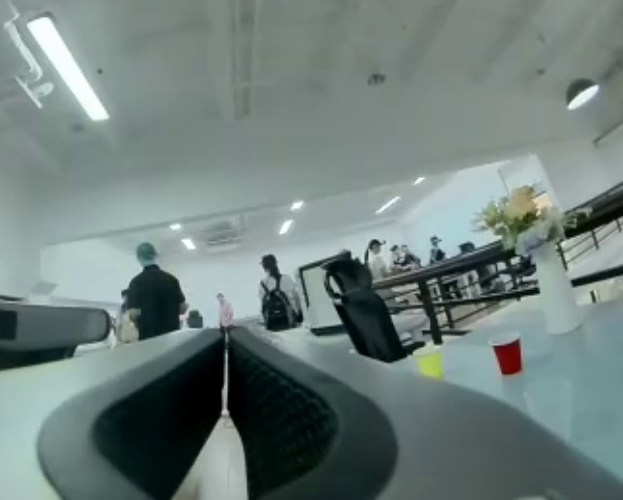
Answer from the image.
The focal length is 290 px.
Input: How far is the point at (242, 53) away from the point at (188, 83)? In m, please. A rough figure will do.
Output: About 0.7 m
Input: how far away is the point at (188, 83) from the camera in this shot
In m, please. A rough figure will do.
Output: About 2.7 m
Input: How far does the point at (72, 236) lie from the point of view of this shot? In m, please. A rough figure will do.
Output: About 2.8 m
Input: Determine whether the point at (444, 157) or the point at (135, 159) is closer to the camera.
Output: The point at (135, 159)
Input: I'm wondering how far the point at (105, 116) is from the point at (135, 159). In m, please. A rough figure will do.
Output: About 1.2 m
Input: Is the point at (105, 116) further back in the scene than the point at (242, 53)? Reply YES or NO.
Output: NO
